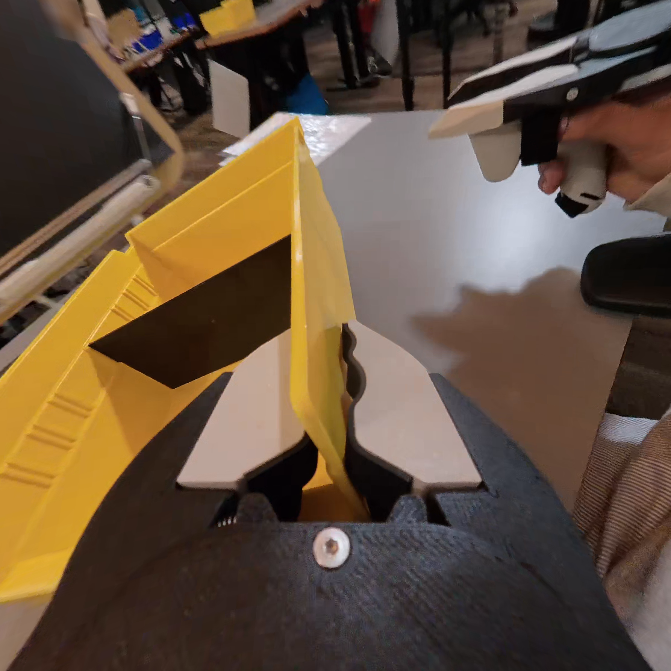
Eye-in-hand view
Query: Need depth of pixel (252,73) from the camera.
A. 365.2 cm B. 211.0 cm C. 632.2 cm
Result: B.
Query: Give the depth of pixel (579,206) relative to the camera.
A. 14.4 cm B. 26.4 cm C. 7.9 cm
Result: B.
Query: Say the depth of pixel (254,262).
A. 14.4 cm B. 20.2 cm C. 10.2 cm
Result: B.
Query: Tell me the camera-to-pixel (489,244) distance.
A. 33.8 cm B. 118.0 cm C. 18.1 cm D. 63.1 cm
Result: A.
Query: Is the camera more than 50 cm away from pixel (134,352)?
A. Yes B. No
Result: B.
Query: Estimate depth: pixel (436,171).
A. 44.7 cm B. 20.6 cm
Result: A.
